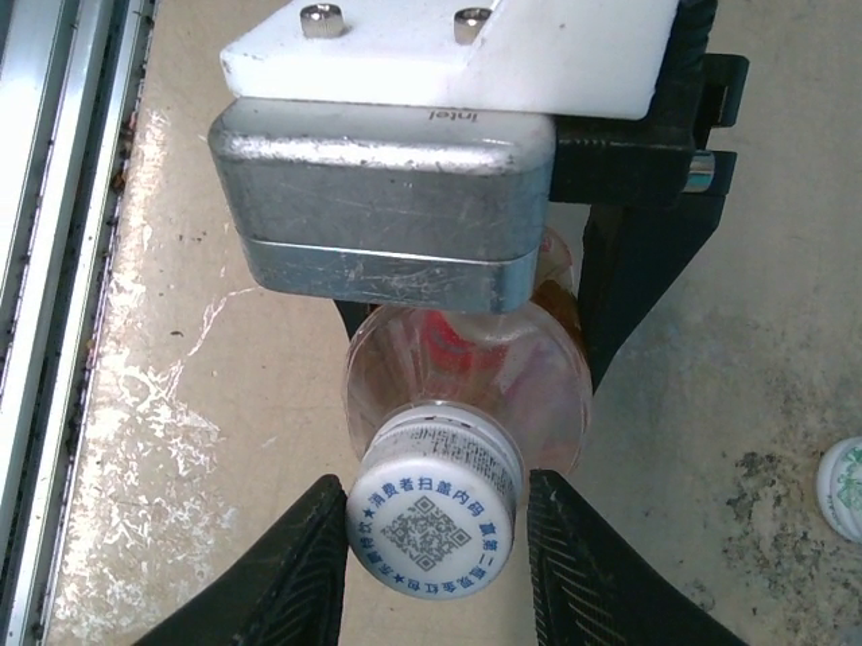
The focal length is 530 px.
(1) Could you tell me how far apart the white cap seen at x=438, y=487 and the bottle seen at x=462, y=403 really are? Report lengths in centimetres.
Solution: 1.9cm
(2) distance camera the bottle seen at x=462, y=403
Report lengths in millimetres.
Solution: 100mm
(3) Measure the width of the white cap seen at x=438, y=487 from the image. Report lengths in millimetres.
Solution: 27mm
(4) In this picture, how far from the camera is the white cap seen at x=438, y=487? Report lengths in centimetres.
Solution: 8.5cm
